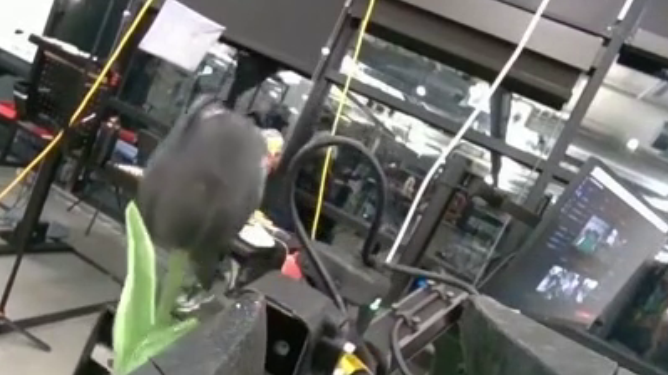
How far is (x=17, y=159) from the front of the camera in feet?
12.929

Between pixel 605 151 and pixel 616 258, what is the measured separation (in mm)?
2319

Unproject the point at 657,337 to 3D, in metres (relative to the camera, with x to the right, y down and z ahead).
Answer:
(1.989, 0.926, 3.330)

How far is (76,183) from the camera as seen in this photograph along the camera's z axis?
403.7 cm

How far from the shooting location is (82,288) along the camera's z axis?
9.148ft

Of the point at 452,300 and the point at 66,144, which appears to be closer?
the point at 452,300

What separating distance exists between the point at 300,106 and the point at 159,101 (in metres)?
1.010

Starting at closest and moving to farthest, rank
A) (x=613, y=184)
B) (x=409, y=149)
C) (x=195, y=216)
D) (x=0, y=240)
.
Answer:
(x=195, y=216) → (x=613, y=184) → (x=0, y=240) → (x=409, y=149)

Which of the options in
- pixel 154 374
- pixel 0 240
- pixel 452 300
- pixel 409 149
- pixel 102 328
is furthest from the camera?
pixel 409 149

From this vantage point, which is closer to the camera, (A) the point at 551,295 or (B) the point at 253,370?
(B) the point at 253,370

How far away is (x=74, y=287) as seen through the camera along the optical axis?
276.9 centimetres

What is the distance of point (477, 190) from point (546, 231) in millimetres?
234

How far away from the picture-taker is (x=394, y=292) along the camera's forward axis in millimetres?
353

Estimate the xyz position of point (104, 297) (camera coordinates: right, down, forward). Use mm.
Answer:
(-1233, 588, 2819)

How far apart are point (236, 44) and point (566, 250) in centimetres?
296.4

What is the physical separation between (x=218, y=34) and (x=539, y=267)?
2895 mm

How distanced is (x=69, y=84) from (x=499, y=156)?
2427mm

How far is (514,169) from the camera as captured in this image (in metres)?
3.381

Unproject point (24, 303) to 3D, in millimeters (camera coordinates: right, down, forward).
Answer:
(-1420, 531, 2380)

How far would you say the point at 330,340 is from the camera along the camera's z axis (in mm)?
277

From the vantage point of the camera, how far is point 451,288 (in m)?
0.514

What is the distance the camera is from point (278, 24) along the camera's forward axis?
11.856 feet

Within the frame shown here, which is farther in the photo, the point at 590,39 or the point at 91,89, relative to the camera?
the point at 590,39
